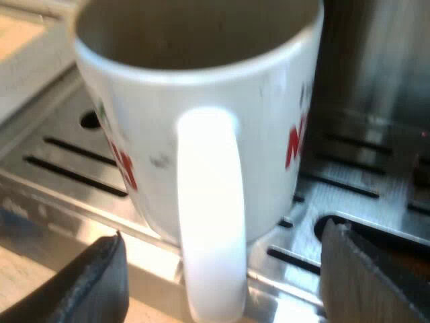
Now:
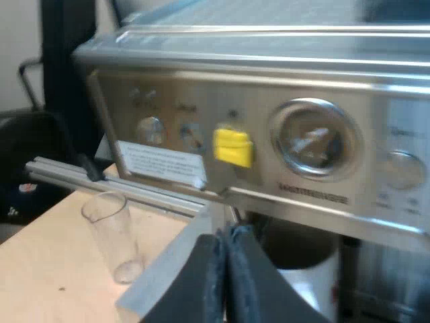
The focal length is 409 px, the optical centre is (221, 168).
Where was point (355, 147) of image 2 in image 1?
out of view
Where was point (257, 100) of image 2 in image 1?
out of view
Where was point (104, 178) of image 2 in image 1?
out of view
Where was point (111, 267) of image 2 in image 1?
out of view
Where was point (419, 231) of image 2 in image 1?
out of view
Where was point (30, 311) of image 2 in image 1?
out of view
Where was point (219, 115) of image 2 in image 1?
out of view
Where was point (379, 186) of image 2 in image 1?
out of view
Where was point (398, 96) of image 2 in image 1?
out of view
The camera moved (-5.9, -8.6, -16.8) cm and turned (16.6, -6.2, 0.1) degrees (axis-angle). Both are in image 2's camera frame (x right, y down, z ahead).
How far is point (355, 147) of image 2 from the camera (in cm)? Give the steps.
Same point in image 1: out of view, so can't triangulate
Estimated depth ~ 19.7 cm
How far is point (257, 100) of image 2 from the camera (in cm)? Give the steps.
Same point in image 1: out of view, so can't triangulate
Estimated depth ~ 21.1 cm
